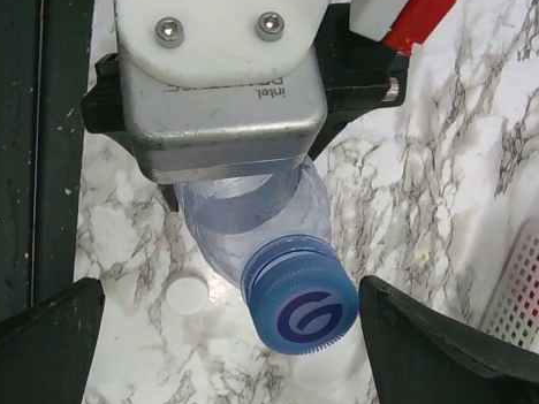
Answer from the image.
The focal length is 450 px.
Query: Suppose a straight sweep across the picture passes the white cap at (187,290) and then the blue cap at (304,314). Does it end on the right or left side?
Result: Right.
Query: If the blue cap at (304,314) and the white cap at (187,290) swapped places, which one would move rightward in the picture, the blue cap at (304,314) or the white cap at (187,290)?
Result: The white cap.
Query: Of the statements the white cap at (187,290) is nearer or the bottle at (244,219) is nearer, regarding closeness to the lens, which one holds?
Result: The bottle is nearer.
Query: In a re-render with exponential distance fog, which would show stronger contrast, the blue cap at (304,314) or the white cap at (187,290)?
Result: The blue cap.
